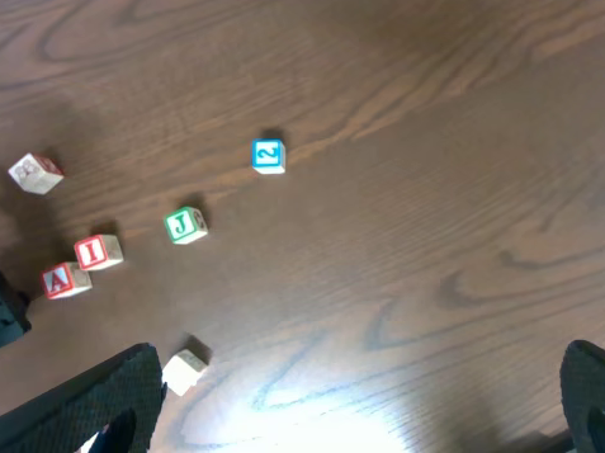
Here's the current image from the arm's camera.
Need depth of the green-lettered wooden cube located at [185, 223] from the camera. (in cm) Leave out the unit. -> 42.8
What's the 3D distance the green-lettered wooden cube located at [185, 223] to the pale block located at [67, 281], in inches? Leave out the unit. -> 5.4
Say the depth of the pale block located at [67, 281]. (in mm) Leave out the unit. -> 425
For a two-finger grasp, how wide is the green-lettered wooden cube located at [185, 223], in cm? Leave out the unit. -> 3.8
